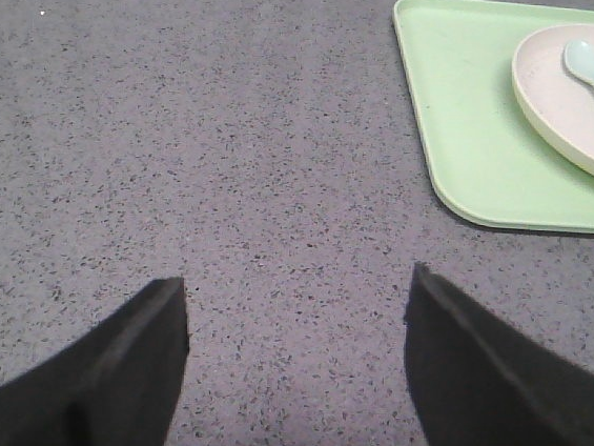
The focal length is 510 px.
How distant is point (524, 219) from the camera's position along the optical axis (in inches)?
12.17

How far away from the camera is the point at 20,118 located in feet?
1.095

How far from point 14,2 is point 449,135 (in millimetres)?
361

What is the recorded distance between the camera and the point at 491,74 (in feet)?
1.373

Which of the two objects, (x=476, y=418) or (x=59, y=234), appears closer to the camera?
(x=476, y=418)

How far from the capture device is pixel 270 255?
0.290 m

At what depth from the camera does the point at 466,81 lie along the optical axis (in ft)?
1.340

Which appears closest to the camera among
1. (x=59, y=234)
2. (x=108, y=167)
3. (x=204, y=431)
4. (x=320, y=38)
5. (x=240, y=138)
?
(x=204, y=431)

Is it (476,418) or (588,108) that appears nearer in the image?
(476,418)

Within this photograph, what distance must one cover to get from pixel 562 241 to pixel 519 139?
0.288 feet

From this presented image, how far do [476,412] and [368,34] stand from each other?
1.323 ft

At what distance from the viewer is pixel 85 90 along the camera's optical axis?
0.356 m

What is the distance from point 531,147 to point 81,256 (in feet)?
0.999

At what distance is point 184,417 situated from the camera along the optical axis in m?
0.234

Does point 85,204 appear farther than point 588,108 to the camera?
No

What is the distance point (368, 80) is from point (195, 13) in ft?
0.529

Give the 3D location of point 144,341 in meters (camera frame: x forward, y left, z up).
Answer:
(0.095, 0.028, -0.021)

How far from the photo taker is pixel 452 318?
0.322ft

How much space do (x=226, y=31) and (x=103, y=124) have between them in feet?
0.470

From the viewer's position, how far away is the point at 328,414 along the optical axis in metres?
0.242

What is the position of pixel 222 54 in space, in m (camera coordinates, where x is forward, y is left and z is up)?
(0.400, 0.059, 0.133)

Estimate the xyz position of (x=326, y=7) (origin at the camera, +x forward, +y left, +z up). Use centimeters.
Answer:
(46.0, -2.7, 19.6)

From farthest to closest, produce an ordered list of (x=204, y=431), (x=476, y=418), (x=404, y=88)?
(x=404, y=88), (x=204, y=431), (x=476, y=418)
